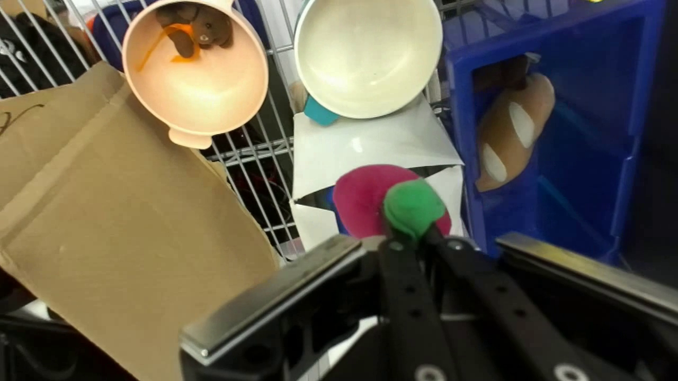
The camera is separated from the surface at (x=185, y=363) by 80 mm.
The Euclidean distance from the surface at (x=571, y=21) to the surface at (x=573, y=361) measures 250 mm.
Taking depth into account, the surface at (x=185, y=363) and the surface at (x=187, y=318) are 320 mm apart.
For the surface at (x=238, y=185) versus the surface at (x=187, y=318), the deeper object is the surface at (x=238, y=185).
Along the camera's viewing axis, the surface at (x=573, y=361) is 72 mm out.
Looking through the camera, the surface at (x=571, y=21) is about 250 mm away.
The distance separating the surface at (x=290, y=319) and the surface at (x=238, y=185) is roughly 393 mm.
